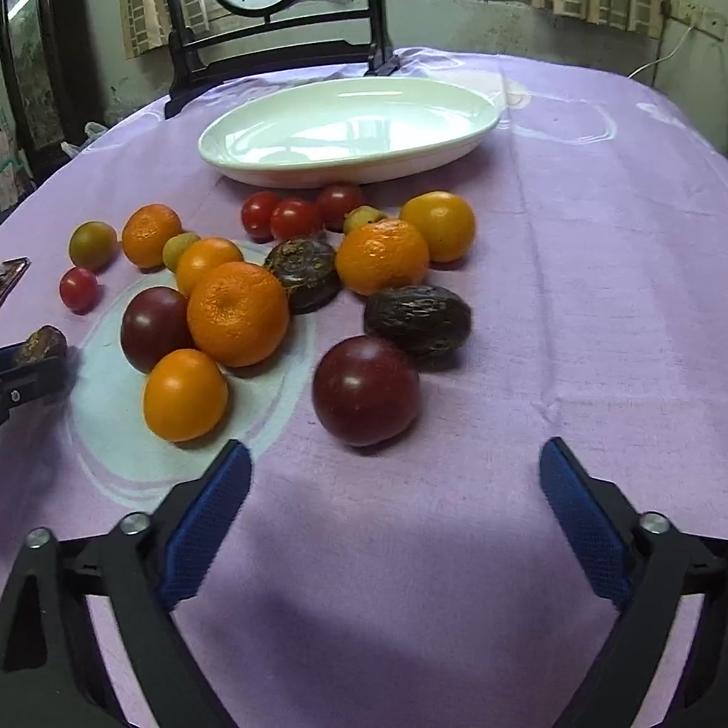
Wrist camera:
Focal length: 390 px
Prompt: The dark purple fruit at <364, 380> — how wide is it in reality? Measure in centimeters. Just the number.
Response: 3.6

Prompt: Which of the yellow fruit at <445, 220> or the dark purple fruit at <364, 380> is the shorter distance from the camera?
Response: dark purple fruit

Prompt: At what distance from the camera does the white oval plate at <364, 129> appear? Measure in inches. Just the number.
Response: 12.6

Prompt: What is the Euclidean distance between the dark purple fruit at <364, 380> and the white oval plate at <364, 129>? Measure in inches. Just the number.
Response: 11.1

